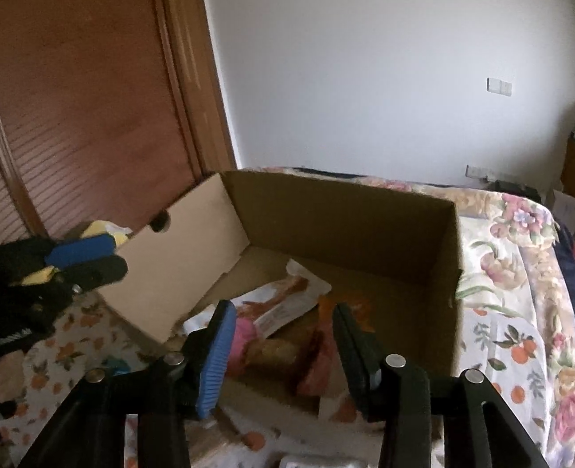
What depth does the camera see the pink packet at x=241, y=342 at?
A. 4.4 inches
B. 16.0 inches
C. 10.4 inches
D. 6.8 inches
C. 10.4 inches
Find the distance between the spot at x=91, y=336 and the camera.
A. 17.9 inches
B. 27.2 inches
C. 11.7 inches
C. 11.7 inches
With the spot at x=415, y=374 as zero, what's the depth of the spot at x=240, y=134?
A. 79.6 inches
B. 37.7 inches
A. 79.6 inches
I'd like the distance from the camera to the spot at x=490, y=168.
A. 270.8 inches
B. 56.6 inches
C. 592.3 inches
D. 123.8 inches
B. 56.6 inches
